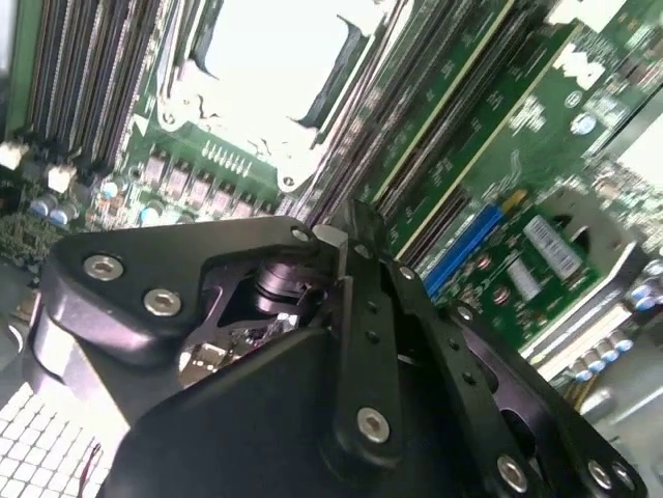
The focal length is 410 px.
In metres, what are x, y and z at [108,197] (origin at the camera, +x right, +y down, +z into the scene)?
(-0.104, -0.023, 0.190)

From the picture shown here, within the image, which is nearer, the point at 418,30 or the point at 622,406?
the point at 418,30

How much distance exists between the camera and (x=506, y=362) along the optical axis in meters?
0.104

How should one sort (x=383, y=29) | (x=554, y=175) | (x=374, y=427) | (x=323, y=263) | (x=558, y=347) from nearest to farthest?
(x=374, y=427) → (x=323, y=263) → (x=383, y=29) → (x=554, y=175) → (x=558, y=347)

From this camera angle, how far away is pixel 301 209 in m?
0.190

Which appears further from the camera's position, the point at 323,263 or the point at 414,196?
the point at 414,196

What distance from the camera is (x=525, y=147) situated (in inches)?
6.78

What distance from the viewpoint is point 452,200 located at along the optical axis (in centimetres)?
17.8

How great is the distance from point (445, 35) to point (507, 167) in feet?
0.201

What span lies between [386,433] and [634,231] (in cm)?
18.9

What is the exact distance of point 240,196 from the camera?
188mm

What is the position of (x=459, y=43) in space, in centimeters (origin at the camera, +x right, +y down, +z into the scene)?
(4.8, -7.5, 15.0)

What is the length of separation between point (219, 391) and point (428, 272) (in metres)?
0.157

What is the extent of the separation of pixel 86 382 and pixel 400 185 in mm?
143

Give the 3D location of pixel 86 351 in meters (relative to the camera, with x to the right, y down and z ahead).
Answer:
(-0.040, 0.017, 0.066)

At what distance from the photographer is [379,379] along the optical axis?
7.3 cm

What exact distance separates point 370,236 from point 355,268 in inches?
1.15

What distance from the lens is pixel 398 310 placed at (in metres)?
0.109

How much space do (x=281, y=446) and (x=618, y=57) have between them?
0.179 metres

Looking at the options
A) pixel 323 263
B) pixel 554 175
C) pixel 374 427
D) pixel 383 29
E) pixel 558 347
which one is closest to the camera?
pixel 374 427

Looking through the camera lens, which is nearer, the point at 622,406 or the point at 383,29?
the point at 383,29

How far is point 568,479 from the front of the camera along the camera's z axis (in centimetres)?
7.9

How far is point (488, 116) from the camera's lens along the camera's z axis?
0.147 metres
